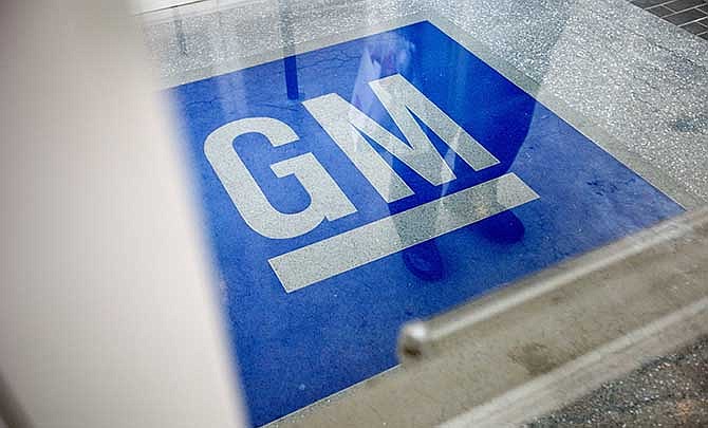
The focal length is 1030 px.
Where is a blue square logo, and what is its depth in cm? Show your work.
Position in the image: (382, 200)
Endpoints: (212, 242), (601, 149)
Span in pixels = √((601 - 212)² + (242 - 149)²) = 400 px
Physical span ≈ 115.0 cm
Distance = focal length · physical span / span in pixels = 1030 · 115.0 / 400 = 296.1 cm
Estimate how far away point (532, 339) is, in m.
2.396
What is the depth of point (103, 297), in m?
1.429
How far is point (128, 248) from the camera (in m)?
1.427
